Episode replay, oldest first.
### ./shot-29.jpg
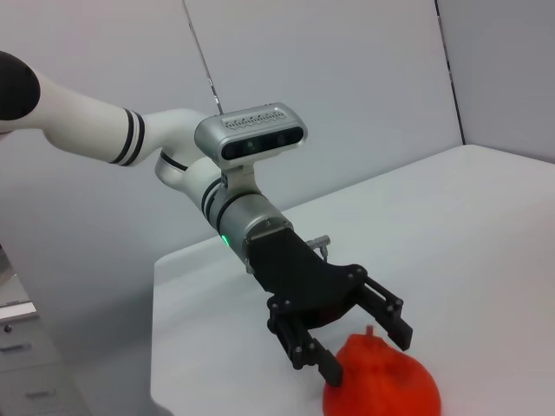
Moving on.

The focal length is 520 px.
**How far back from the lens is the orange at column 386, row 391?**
Around 379 millimeters.

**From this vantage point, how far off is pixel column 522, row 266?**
Around 532 millimeters.

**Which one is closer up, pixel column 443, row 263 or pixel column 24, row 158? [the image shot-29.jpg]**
Pixel column 443, row 263.

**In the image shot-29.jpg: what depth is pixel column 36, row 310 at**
Around 878 millimeters.

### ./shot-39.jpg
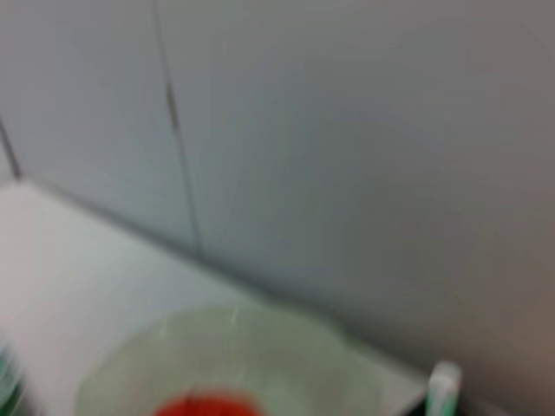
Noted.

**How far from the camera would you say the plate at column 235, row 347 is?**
Around 448 millimeters.

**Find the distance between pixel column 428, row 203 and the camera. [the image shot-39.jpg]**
Around 405 millimeters.

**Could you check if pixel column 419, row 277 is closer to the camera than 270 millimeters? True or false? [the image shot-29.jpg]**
False.

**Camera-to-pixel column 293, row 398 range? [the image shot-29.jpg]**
Around 446 millimeters.

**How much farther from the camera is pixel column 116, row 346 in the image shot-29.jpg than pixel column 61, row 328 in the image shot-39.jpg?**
415 millimeters.

